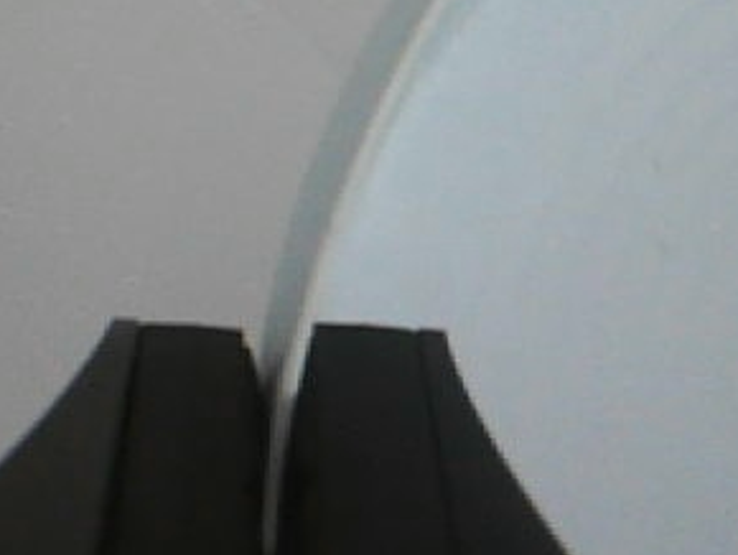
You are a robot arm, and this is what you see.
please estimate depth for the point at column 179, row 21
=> About 25.2 cm.
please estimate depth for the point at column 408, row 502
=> About 9.3 cm.
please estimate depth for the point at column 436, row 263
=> About 13.5 cm.
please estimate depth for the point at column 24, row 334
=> About 24.2 cm.
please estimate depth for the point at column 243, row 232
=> About 26.2 cm.
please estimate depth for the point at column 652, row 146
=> About 14.5 cm.
